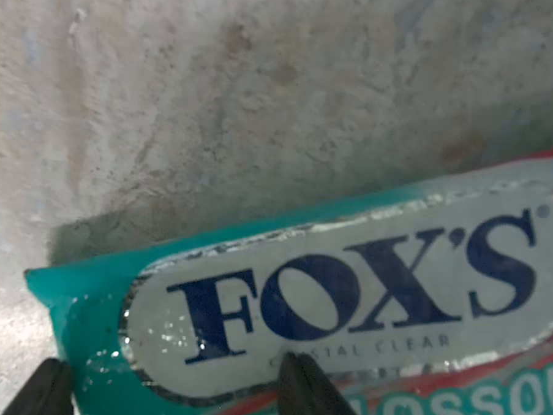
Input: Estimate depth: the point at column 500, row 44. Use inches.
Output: 4.7
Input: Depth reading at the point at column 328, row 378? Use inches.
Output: 3.7
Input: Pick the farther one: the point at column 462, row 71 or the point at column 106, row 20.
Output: point at column 462, row 71
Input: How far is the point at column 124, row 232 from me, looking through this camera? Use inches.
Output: 3.9
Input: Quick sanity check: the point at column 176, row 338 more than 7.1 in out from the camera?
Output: No
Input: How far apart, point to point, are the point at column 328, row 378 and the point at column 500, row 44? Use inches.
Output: 3.4
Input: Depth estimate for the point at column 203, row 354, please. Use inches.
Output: 3.5
